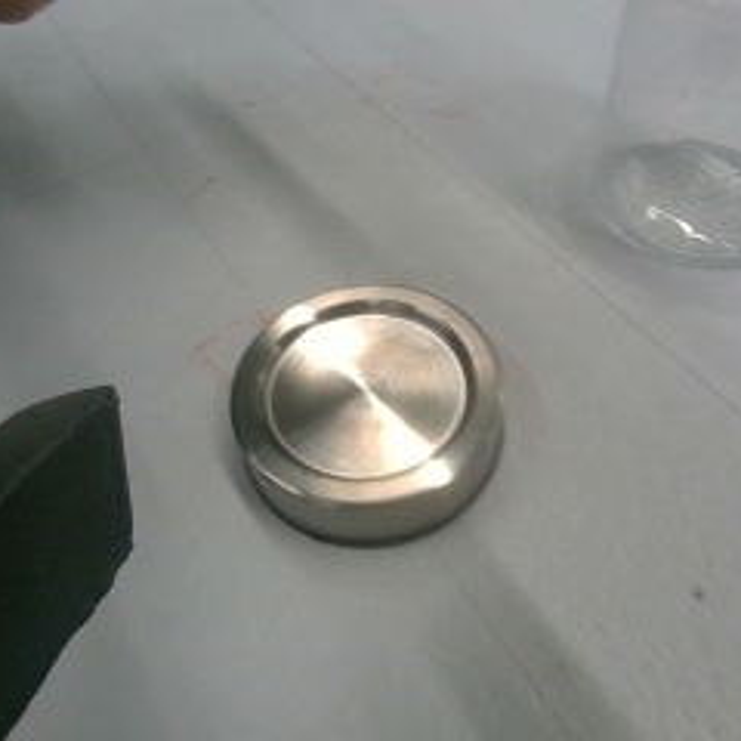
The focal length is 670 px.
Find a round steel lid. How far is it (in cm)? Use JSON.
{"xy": [365, 409], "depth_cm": 17.2}
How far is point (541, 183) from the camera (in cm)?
24.7
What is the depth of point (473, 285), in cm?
21.9
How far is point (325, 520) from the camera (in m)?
0.163
